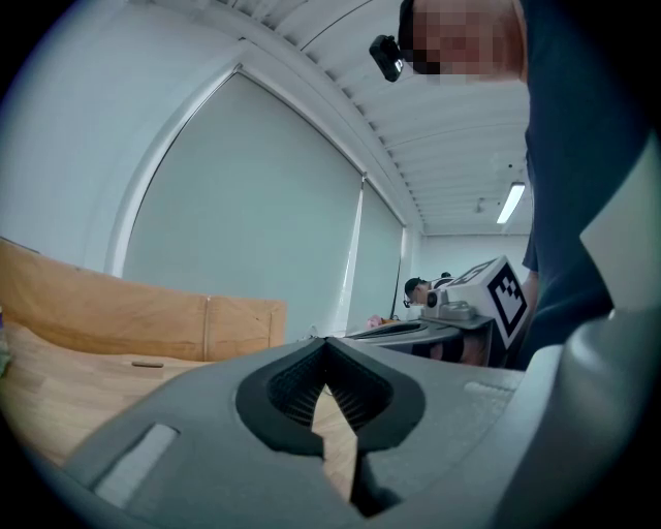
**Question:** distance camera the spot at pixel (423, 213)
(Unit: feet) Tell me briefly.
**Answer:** It's 9.9 feet away.

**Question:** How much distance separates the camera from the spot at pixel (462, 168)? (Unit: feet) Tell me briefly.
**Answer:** About 5.2 feet.

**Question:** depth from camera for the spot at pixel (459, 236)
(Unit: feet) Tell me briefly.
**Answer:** That's 10.2 feet.

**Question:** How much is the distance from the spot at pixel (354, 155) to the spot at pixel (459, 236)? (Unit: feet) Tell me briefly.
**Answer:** I get 10.7 feet.

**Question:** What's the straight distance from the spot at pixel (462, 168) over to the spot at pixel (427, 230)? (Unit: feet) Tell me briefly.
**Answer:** About 6.5 feet, straight-line.

